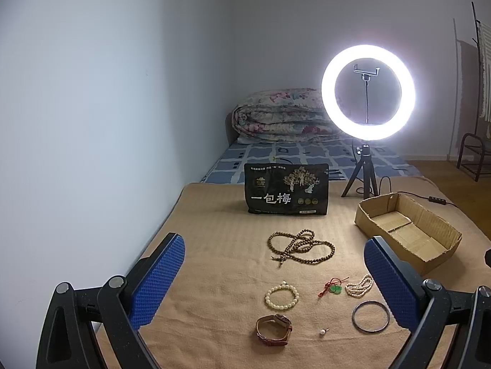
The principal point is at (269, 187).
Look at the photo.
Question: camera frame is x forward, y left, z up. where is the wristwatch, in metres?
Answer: [0.309, -0.014, -0.244]

